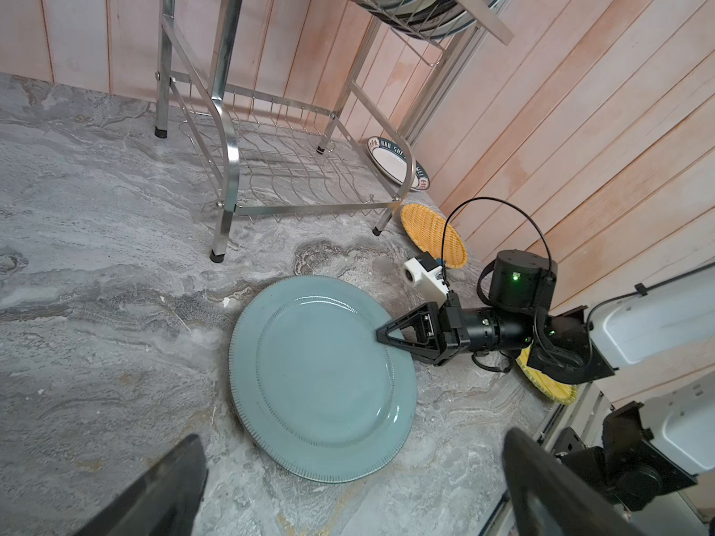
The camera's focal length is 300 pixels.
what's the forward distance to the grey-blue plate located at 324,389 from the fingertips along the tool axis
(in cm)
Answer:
About 18.3 cm, forward only.
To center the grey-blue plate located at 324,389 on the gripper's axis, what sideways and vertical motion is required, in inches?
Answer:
To center the grey-blue plate located at 324,389 on the tool axis, the gripper moves 1.3 in left and 6.8 in down.
